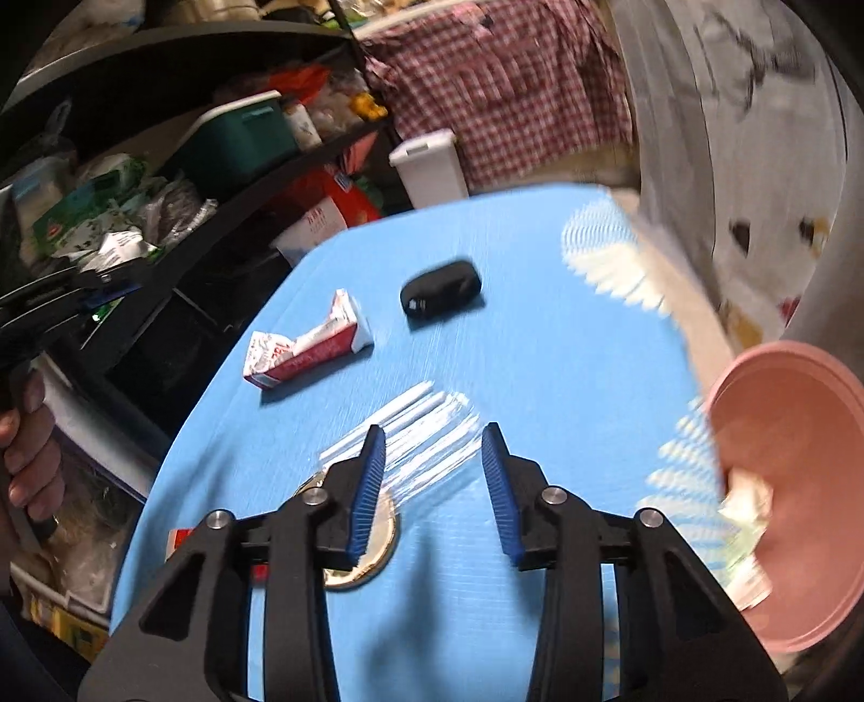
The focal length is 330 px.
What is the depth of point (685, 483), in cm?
12.0
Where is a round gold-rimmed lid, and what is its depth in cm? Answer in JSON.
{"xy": [373, 562], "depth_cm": 14.5}
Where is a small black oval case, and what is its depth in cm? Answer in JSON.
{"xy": [440, 290], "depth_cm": 25.7}
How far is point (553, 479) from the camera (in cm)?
15.4
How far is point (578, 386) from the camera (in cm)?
18.7
